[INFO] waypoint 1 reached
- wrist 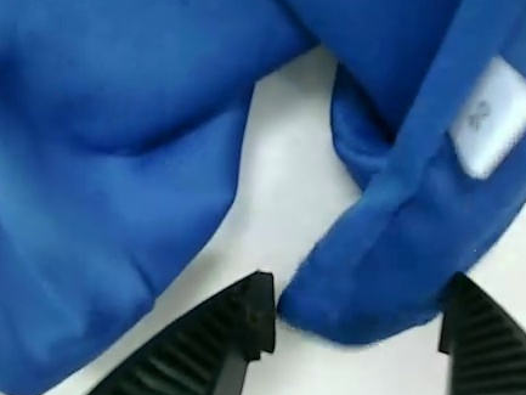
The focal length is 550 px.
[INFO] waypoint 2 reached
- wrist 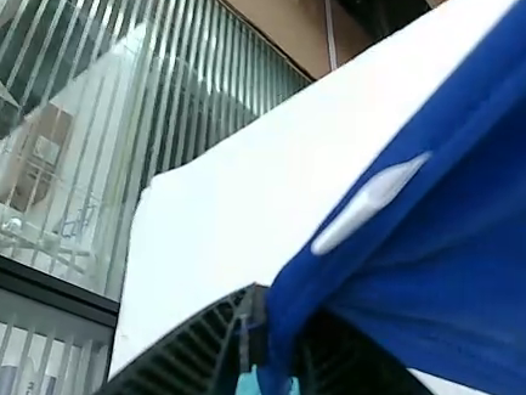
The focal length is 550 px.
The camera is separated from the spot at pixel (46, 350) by sixty-eight centimetres.
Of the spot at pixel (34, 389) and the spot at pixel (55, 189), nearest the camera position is the spot at pixel (34, 389).
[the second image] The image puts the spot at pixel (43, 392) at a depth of sixty-five centimetres.
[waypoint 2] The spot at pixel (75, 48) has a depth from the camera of ninety-four centimetres.
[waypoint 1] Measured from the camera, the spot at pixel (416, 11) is ten centimetres away.
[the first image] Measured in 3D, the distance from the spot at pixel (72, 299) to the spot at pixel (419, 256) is eight centimetres.
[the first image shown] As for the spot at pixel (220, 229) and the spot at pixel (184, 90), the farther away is the spot at pixel (220, 229).
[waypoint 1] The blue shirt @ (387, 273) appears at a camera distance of twelve centimetres.
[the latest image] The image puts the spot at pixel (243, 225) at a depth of fifty-eight centimetres.
